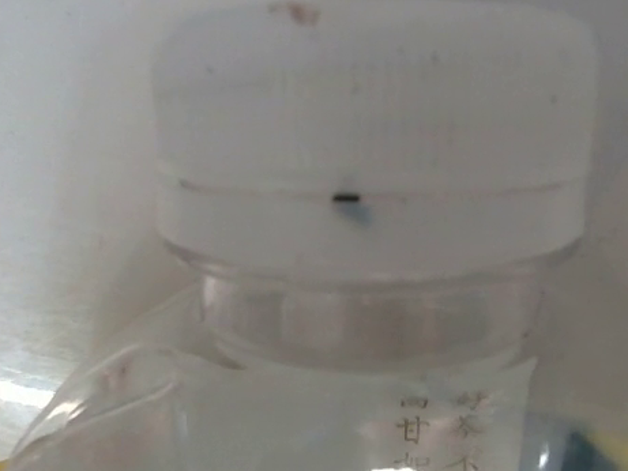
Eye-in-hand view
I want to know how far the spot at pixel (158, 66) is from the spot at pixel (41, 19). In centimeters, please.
1.6 cm.
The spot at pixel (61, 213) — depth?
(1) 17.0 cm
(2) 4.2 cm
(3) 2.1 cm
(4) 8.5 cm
4
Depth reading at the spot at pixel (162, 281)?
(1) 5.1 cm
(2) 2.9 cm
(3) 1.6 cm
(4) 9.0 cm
4
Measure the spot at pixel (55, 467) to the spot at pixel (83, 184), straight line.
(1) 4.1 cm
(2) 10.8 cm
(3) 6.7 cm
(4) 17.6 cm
1
